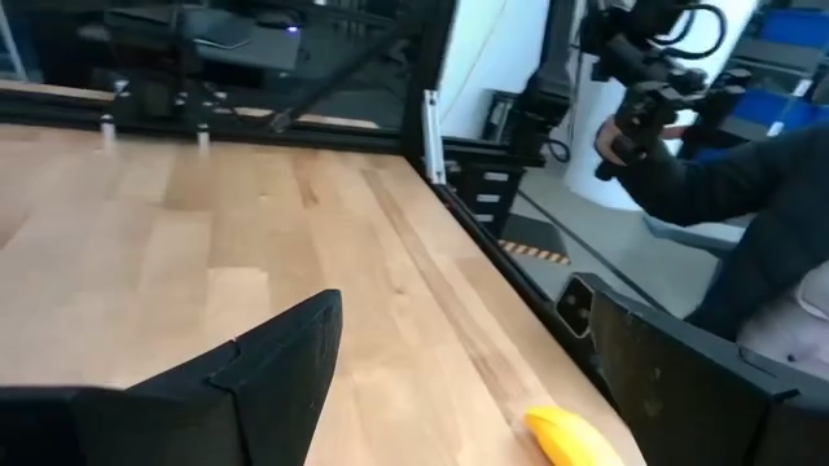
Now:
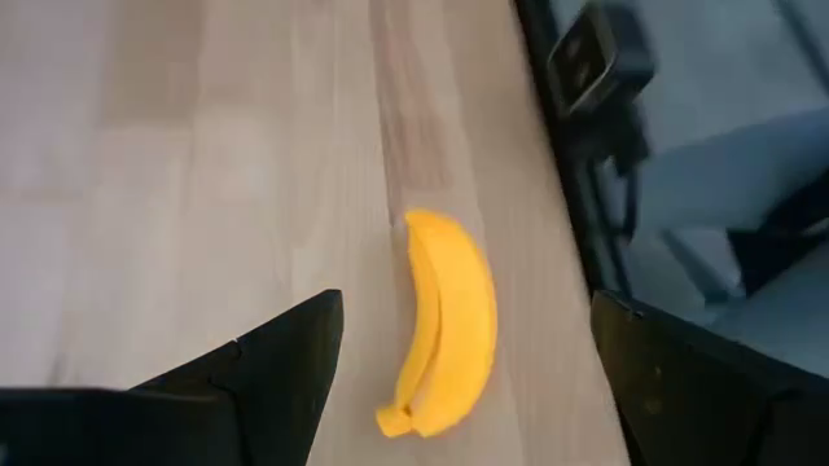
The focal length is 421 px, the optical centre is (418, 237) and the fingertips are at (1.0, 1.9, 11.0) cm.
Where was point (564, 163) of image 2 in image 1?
[589, 371]
